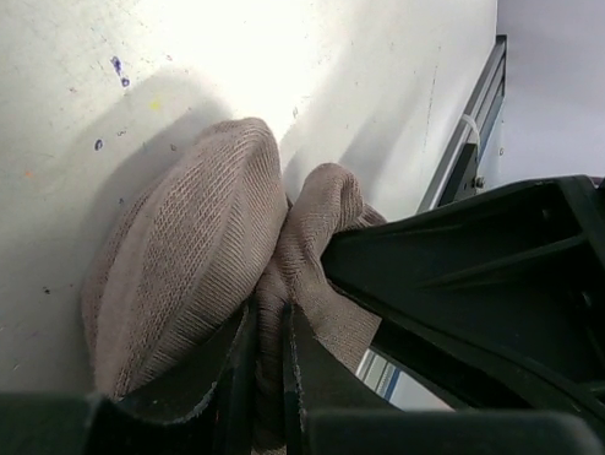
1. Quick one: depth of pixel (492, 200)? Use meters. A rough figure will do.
0.15 m
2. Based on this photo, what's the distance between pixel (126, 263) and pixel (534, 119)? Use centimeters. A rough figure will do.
60 cm
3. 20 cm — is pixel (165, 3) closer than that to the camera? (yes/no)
Yes
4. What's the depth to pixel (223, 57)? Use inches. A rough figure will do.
5 in
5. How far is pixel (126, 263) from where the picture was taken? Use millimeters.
99 mm
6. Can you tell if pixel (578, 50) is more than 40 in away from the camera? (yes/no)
No
